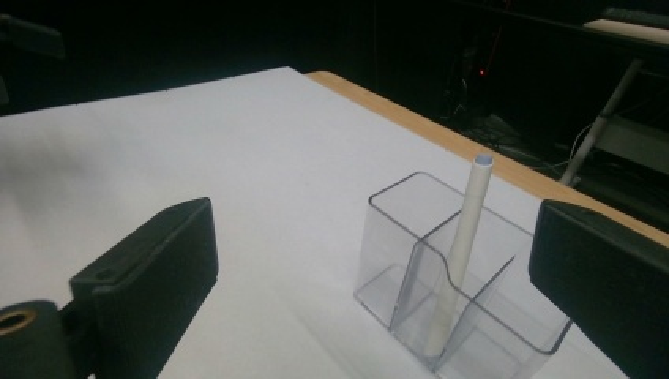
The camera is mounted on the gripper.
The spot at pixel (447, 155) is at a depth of 47.9 cm.
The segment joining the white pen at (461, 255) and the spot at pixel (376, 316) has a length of 8.4 cm.
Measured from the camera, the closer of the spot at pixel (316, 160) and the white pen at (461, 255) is the white pen at (461, 255).
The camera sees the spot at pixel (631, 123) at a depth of 137.7 cm.
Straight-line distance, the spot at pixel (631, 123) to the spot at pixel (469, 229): 162.8 cm.
